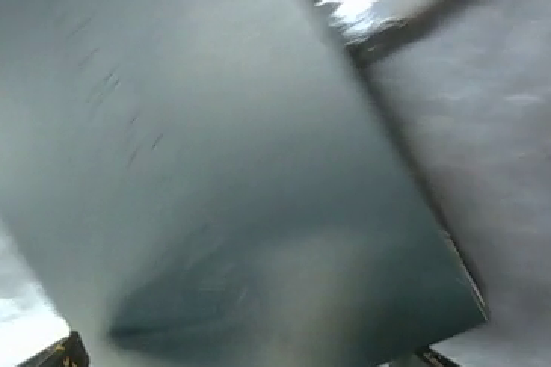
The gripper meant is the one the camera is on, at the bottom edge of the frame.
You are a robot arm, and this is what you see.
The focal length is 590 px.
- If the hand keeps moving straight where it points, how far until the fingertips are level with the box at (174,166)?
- 2.7 cm
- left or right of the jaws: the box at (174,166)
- left
